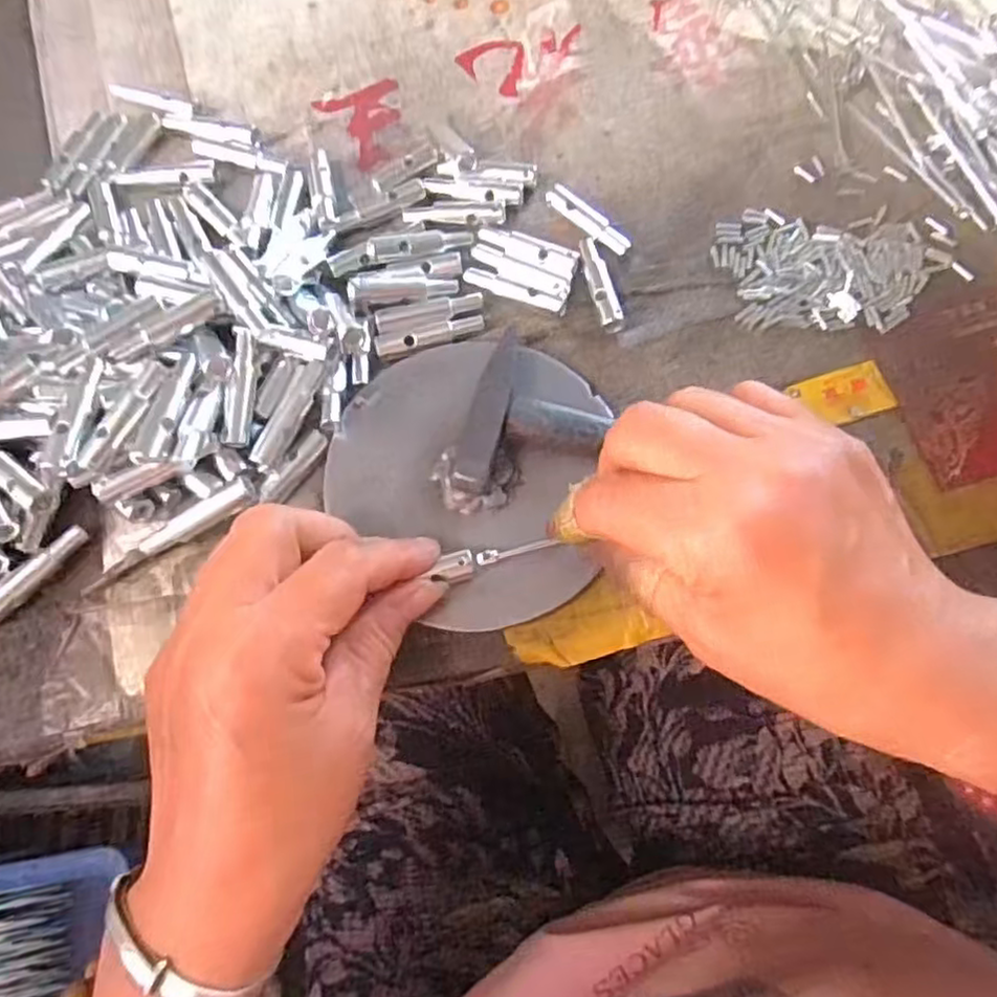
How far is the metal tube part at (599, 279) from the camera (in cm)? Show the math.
Edges: (583, 238), (617, 332)
True span ≈ 4.8 cm
Apparent span = √((617 - 583)² + (332 - 238)²) = 100 px
Focal length ≈ 710 px
Depth = focal length · true span / apparent span = 710 · 4.8 / 100 = 34.1 cm
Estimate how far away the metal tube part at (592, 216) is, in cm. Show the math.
Edges: (547, 190), (629, 250)
True span ≈ 5.0 cm
Apparent span = √((629 - 547)² + (250 - 190)²) = 102 px
Depth = focal length · true span / apparent span = 710 · 5.0 / 102 = 34.8 cm
